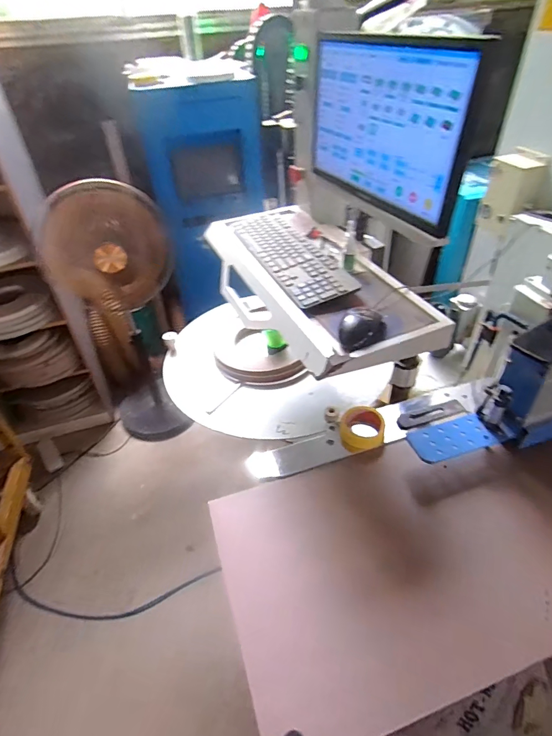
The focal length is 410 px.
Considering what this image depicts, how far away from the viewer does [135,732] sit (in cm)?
133.4

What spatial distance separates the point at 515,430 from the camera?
79.6cm

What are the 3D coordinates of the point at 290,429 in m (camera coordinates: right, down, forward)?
(0.034, 0.151, 0.999)

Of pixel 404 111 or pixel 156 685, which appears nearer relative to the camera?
pixel 404 111

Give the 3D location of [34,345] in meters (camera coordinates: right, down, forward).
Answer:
(-1.066, -0.099, 1.806)

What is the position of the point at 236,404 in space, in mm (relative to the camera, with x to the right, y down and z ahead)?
(-104, 97, 1077)

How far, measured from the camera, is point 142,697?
1.390m

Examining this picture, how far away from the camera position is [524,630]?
0.615 meters

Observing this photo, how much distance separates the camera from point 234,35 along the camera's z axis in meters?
1.763

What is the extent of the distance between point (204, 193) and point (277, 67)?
0.632 meters

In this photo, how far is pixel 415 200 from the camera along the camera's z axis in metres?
0.703

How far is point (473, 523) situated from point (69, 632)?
1479mm

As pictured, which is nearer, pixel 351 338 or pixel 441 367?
pixel 351 338

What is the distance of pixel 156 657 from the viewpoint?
1458 millimetres

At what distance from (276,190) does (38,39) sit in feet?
3.625

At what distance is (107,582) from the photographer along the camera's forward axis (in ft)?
5.226

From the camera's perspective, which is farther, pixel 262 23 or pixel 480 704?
pixel 262 23

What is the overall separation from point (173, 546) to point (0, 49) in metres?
2.060

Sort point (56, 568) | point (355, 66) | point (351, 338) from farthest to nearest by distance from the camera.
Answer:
point (56, 568) → point (355, 66) → point (351, 338)

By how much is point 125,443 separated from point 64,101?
166.4 centimetres

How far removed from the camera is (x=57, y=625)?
148.9 cm

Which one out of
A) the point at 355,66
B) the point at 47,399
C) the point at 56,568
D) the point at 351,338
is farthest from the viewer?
the point at 47,399

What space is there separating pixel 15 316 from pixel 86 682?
1.419 meters
